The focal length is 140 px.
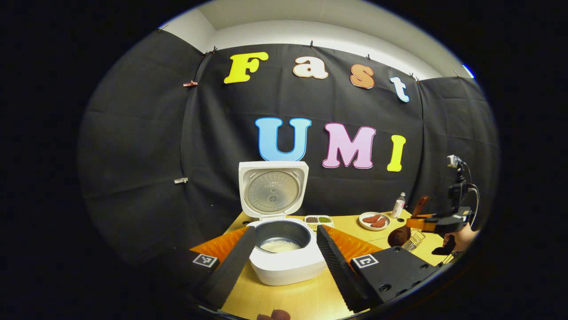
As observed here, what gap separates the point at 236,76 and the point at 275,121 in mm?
468

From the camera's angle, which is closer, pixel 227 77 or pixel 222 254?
pixel 222 254

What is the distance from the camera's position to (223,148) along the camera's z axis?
795mm

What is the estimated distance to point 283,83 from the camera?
2.443 ft

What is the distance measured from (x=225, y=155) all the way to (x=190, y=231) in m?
0.676

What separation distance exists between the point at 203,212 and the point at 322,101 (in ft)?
3.755

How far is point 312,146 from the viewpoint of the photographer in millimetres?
799

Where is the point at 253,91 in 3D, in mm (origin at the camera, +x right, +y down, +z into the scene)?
(-196, -494, 752)

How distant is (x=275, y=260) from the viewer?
0.277 meters

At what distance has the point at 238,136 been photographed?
0.803 meters

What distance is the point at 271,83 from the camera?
29.35 inches

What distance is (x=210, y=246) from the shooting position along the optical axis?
8.7 cm

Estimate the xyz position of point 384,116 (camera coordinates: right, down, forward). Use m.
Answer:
(0.659, -0.354, 0.730)

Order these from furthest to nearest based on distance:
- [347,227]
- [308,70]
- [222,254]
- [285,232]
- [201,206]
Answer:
[201,206], [308,70], [347,227], [285,232], [222,254]

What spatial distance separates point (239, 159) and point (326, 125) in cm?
56.2

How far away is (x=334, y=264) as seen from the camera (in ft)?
0.247

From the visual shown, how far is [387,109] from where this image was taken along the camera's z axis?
2.360ft

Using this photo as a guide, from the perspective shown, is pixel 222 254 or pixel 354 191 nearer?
pixel 222 254

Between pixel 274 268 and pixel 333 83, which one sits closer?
pixel 274 268

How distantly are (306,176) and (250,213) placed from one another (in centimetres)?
25.9

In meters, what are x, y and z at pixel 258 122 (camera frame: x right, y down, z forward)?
(-0.158, -0.264, 0.782)

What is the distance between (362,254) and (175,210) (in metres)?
0.966

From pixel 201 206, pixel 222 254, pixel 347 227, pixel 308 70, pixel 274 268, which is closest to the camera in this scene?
pixel 222 254
